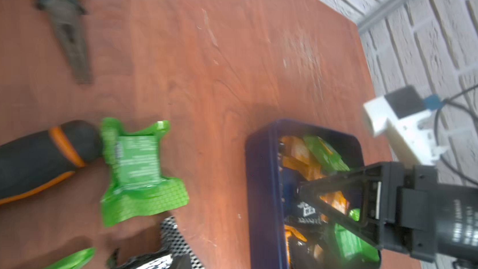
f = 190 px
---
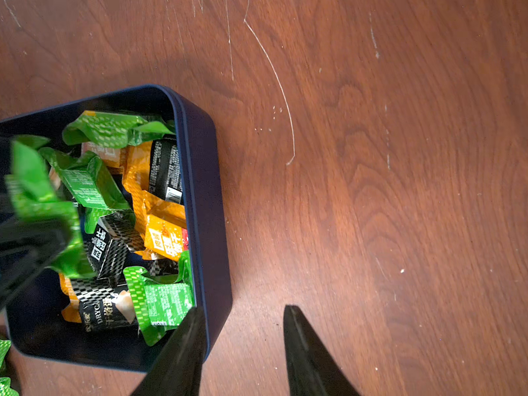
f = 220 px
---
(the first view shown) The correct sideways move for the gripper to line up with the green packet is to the left.
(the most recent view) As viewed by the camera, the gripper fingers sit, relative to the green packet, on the right.
